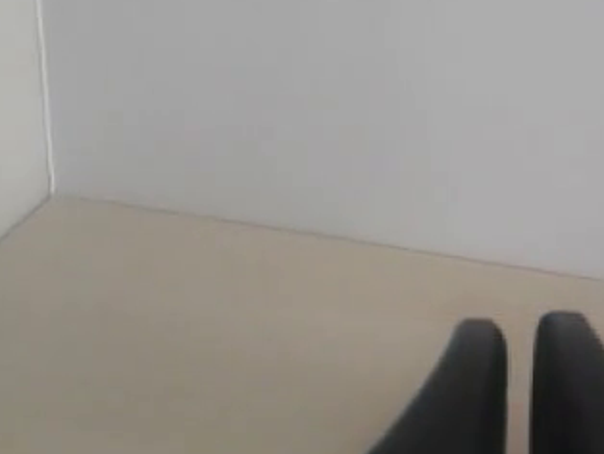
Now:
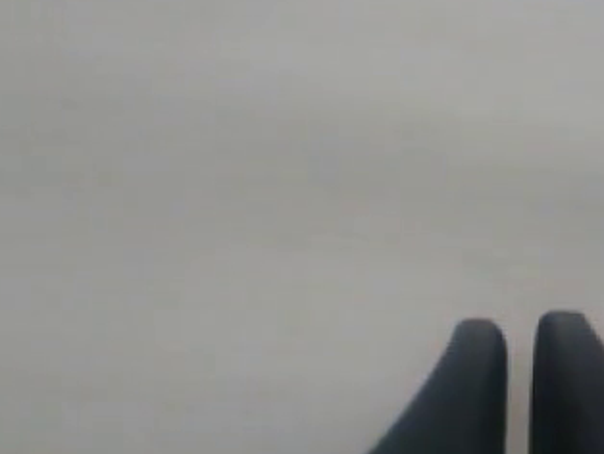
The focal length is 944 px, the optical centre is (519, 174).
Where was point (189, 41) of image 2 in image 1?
[271, 304]
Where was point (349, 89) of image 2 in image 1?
[395, 362]
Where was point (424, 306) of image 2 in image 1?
out of view
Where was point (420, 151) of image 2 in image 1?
hidden
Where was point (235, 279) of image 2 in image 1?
out of view
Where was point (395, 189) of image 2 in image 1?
out of view
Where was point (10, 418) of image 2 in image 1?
out of view
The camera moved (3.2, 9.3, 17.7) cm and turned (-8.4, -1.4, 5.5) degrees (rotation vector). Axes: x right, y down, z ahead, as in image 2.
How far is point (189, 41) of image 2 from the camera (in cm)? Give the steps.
Match in image 1: (271, 304)
Lens distortion: small
Corrected for the turn = (271, 304) rotated by (8.4, 1.4, -5.5) degrees = (305, 186)
Shift in y = 186 − 41 = 145 px
Pixels from centre = 186 − 174 = 12 px
Depth = (focal length × move down − pixels from centre × move ahead) ÷ shift = (944 × 9.3 − 12 × 17.7) ÷ 145 = (8779.2 − 212.4) ÷ 145 = 8566.8 ÷ 145 = 59.1 cm
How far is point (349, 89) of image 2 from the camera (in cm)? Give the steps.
Match in image 1: (395, 362)
Lens distortion: small
Corrected for the turn = (395, 362) rotated by (8.4, 1.4, -5.5) degrees = (432, 231)
Shift in y = 231 − 89 = 142 px
Pixels from centre = 231 − 174 = 57 px
Depth = (focal length × move down − pixels from centre × move ahead) ÷ shift = (944 × 9.3 − 57 × 17.7) ÷ 142 = (8779.2 − 1008.9) ÷ 142 = 7770.3 ÷ 142 = 54.7 cm
